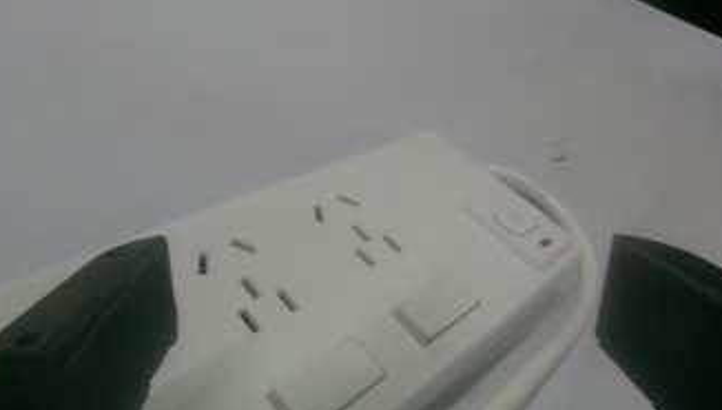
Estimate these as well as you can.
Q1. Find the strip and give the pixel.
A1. (x=335, y=318)

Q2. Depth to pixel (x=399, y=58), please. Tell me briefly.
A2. From the lens, pixel (x=399, y=58) is about 32.8cm away.

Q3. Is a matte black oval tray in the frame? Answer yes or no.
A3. No

